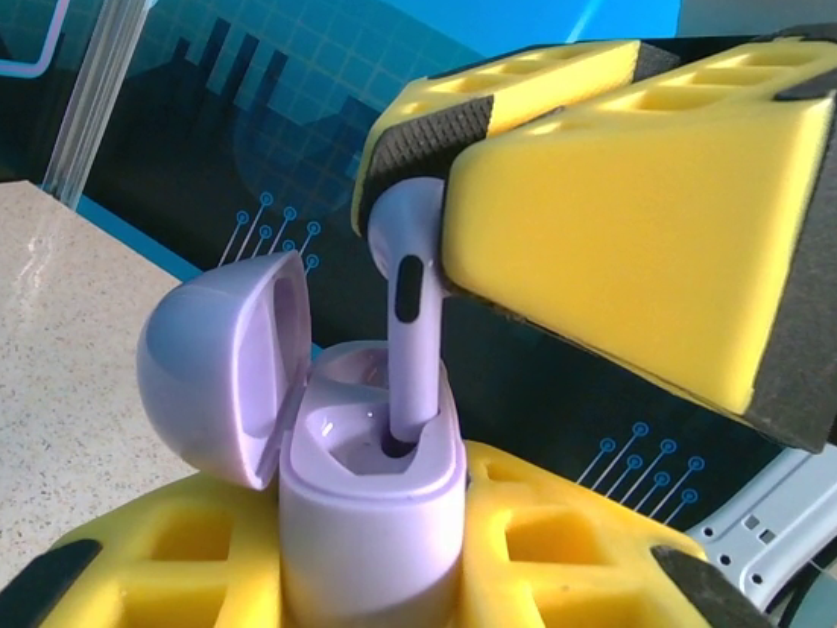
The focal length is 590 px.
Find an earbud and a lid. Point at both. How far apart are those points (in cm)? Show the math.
Earbud: at (406, 213), depth: about 7.4 cm
Lid: at (224, 345), depth: about 6.2 cm
Difference across the image: about 2.5 cm
Depth difference = 7.4 - 6.2 = 1.2 cm
Distance = sqrt(difference across the image^2 + depth difference^2) = sqrt(2.5^2 + 1.2^2) = 2.8 cm
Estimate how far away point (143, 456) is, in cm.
47.1
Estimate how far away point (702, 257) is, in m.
0.06
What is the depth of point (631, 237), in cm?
6.4
